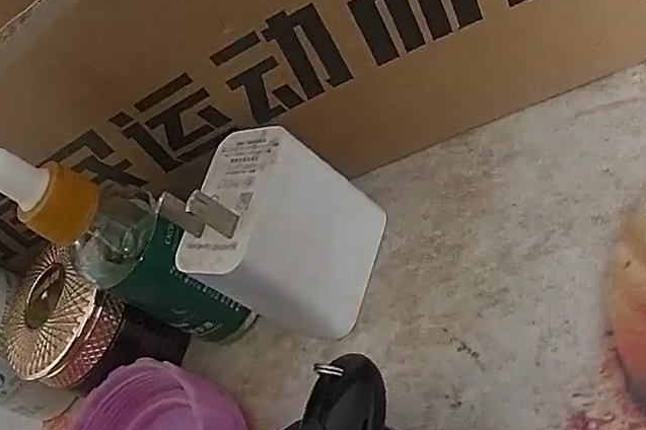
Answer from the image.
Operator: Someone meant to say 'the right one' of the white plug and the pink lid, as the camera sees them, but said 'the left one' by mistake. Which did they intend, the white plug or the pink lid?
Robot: the white plug
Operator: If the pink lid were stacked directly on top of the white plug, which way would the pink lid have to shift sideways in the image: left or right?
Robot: right
